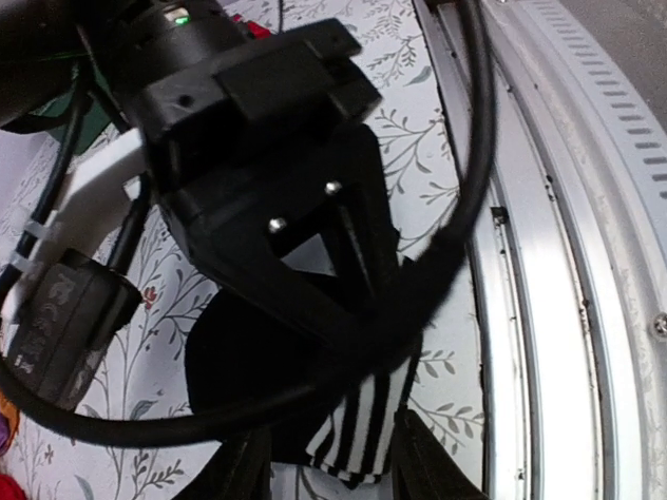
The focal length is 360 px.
viewer distance to the socks at column 354, row 444 - 11 centimetres
pixel column 102, row 208 depth from viewpoint - 10 centimetres
pixel column 240, row 238 camera depth - 9 centimetres
